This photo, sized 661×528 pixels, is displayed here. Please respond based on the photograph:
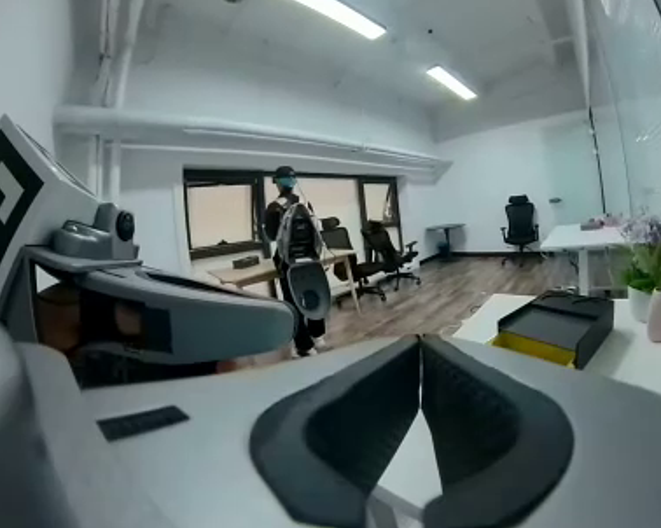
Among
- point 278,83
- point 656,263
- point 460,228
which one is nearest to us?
point 656,263

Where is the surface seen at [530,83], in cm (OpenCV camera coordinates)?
(315.3, -297.6, 285.1)

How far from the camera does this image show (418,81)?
3549 mm

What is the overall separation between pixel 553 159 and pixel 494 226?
158.7 centimetres

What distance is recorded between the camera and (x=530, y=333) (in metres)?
0.475

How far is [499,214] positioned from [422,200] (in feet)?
5.014

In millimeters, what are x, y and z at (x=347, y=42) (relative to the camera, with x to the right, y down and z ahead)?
(18, -2711, 2662)

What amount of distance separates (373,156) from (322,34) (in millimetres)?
1860

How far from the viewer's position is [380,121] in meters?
3.852

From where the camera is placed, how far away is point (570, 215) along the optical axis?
2.901 m

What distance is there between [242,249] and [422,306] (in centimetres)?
227.0

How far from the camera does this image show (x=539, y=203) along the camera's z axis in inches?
129.50

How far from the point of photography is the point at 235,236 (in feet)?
11.145

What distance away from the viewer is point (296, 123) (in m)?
3.114

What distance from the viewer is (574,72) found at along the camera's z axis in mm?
2206

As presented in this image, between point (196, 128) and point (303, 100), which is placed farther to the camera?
point (303, 100)

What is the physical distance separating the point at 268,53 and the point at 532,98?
13.556 feet

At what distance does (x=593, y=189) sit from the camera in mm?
2506

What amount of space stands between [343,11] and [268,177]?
7.253ft

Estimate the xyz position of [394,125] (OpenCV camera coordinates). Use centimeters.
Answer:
(98.5, -235.9, 403.2)

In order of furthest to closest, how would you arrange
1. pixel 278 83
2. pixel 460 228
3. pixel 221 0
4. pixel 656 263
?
pixel 460 228 → pixel 278 83 → pixel 221 0 → pixel 656 263

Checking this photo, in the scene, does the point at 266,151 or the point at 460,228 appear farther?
the point at 460,228

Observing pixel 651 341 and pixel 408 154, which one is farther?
pixel 408 154
